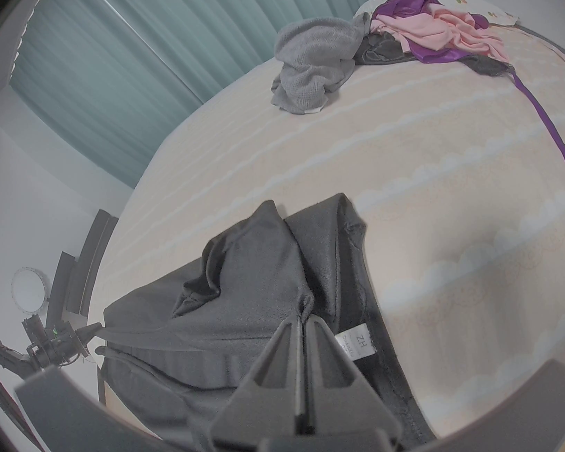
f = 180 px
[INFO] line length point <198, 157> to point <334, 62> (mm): 361
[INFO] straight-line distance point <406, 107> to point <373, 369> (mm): 255
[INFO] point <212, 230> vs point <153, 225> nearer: point <212, 230>
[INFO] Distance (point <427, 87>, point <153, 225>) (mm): 572
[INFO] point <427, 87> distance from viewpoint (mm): 154
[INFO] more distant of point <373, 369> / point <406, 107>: point <406, 107>
